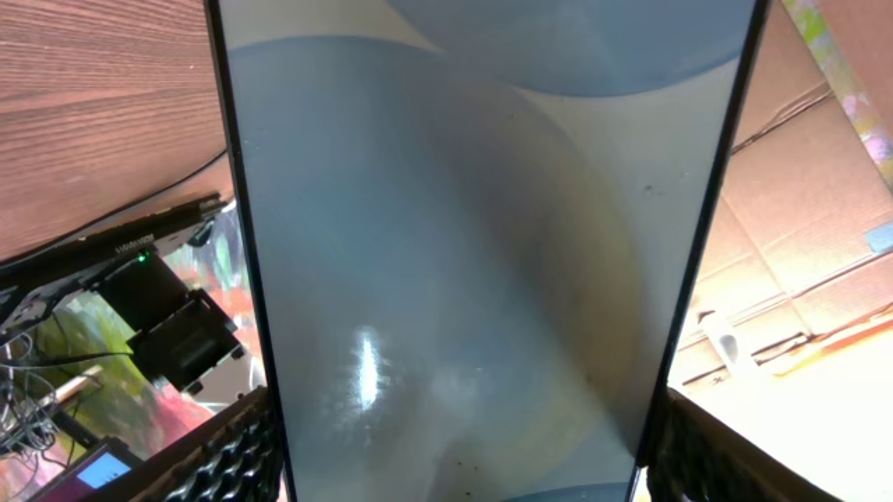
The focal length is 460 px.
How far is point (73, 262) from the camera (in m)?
0.38
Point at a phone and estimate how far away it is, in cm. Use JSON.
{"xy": [482, 140], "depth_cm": 7.0}
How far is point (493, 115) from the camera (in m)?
0.07
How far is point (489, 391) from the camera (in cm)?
8.7
